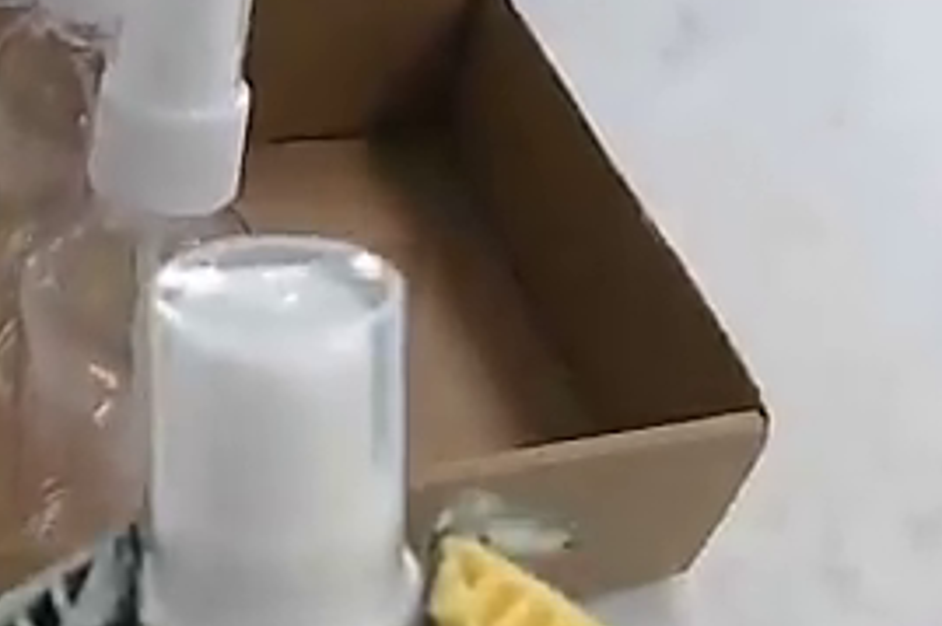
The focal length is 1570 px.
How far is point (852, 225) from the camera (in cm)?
44.0
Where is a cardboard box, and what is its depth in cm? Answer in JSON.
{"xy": [579, 386], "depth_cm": 37.5}
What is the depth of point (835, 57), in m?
0.498
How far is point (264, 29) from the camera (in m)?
0.398
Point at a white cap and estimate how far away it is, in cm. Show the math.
Pixel: (176, 96)
Edge pixels: (112, 58), (238, 69)
Apparent size = √((238 - 112)² + (69 - 58)²) = 126 px
Actual size ≈ 1.8 cm
Depth = focal length · actual size / apparent size = 1570 · 1.8 / 126 = 22.4 cm
